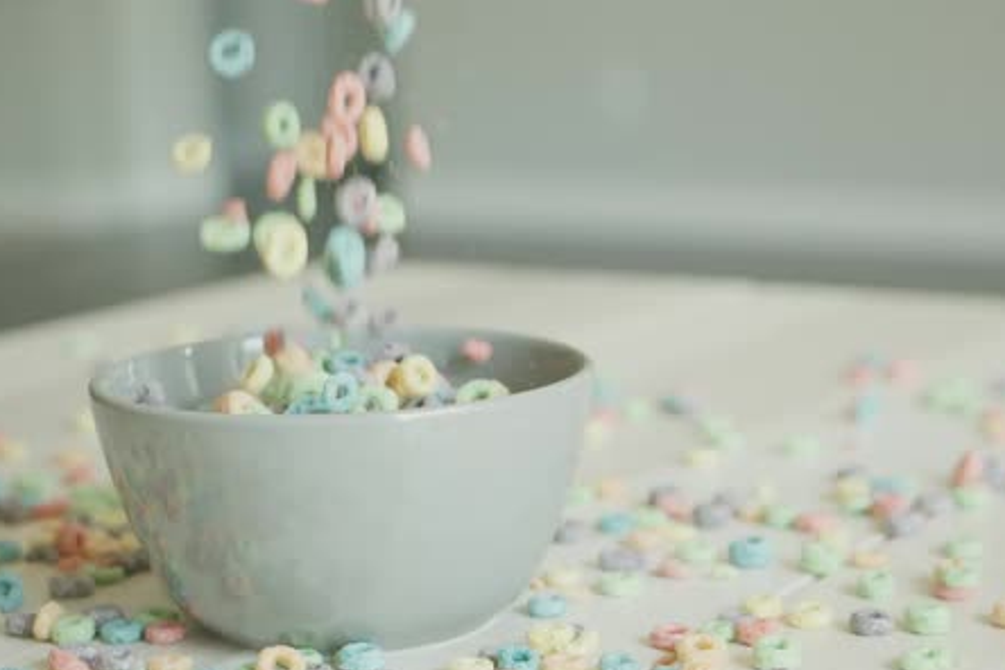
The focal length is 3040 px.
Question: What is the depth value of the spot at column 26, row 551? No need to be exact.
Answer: 94 cm

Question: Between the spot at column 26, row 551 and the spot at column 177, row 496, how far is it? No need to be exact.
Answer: 15 cm

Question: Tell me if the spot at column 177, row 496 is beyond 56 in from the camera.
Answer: Nope

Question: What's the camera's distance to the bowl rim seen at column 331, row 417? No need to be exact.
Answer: 80 cm

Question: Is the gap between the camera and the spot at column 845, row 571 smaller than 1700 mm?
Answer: Yep

